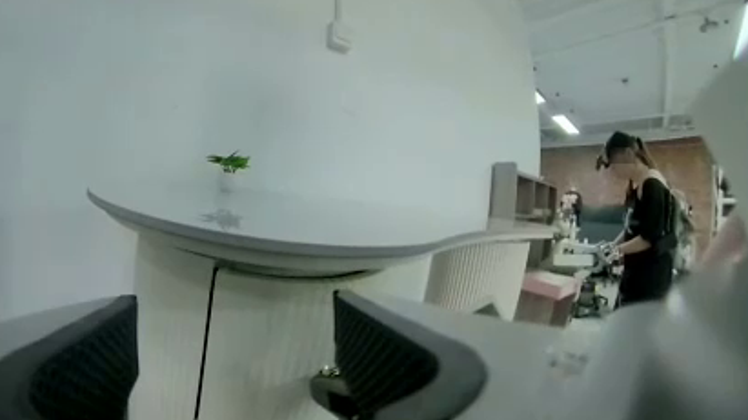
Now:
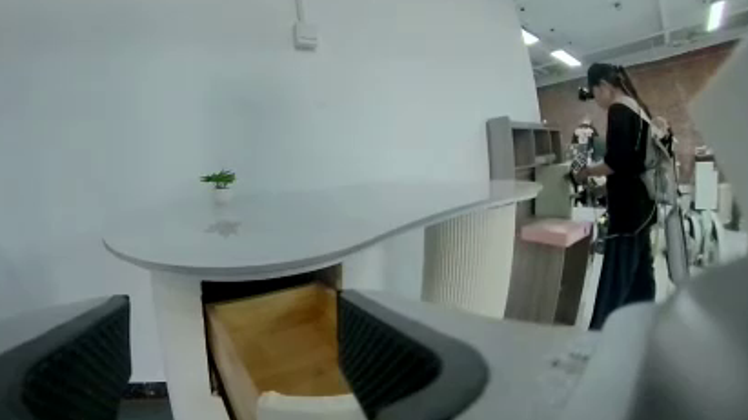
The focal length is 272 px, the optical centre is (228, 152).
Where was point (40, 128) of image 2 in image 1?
[37, 69]
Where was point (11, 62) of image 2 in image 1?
out of view
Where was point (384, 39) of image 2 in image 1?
[412, 60]
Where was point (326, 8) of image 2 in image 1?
[362, 16]
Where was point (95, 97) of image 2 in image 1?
[106, 48]
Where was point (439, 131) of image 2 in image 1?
[449, 164]
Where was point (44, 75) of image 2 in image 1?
[55, 14]
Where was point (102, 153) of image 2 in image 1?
[100, 111]
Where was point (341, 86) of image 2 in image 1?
[365, 96]
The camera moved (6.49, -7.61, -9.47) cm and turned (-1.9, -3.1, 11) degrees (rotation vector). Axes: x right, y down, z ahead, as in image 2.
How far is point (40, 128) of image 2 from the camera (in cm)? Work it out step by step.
Match in image 1: (37, 69)
Lens distortion: too large to triangulate
Depth by eye ≈ 78.3 cm
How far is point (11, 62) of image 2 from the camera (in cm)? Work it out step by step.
Match in image 1: out of view, so can't triangulate
Depth by eye ≈ 77.3 cm
